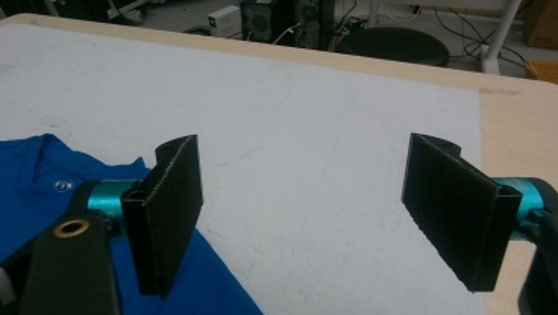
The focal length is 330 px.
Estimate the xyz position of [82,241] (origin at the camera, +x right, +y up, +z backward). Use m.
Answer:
(-0.037, -0.016, -0.061)

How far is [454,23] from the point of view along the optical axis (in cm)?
205.0

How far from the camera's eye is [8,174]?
0.979 ft

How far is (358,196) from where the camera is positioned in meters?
0.264

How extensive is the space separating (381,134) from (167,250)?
273mm

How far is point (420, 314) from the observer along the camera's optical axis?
19.6cm

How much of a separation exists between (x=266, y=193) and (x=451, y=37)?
2.058 metres

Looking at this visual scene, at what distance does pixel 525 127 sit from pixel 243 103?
0.915 ft

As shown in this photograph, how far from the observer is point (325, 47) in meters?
1.826

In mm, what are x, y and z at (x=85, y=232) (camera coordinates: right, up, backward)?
(-38, -15, -63)

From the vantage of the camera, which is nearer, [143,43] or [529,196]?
[529,196]

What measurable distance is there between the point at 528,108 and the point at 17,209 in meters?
0.486

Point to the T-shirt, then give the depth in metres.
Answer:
[15,176], 0.296 metres

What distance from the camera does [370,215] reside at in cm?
25.0

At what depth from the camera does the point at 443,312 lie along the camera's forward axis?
7.74 inches

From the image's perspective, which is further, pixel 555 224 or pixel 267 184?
pixel 267 184

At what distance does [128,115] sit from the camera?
36.3 cm

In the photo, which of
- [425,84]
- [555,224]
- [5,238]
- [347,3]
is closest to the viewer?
[555,224]
